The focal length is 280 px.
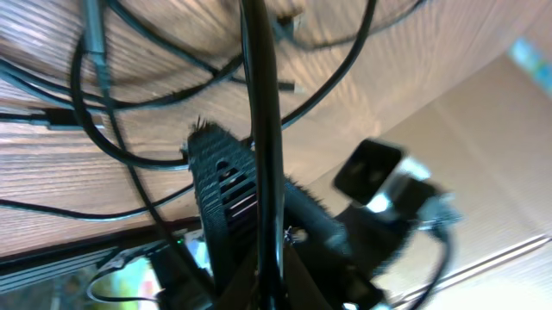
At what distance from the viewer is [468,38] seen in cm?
45.2

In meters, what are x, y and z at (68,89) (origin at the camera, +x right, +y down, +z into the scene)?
(-0.113, -0.036, 0.151)

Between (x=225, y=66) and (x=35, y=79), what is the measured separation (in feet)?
0.356

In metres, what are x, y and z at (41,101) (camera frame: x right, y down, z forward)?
(-0.126, -0.029, 0.149)

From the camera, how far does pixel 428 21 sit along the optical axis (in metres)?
0.314

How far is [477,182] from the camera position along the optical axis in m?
0.752

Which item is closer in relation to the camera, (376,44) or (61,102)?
(61,102)

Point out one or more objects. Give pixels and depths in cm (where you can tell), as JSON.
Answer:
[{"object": "cardboard wall", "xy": [483, 129], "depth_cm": 75.1}, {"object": "black cable", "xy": [261, 129]}]

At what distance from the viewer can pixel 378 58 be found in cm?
33.1

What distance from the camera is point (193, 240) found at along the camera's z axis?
50.7 centimetres

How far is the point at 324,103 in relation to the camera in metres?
0.373

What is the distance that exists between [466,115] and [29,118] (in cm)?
90.9

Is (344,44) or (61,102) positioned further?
(344,44)

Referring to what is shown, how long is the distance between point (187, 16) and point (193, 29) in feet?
0.034

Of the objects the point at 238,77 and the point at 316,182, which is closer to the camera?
the point at 238,77

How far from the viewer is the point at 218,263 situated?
12.3 cm

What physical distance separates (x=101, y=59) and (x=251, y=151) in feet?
0.311

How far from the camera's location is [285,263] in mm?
73
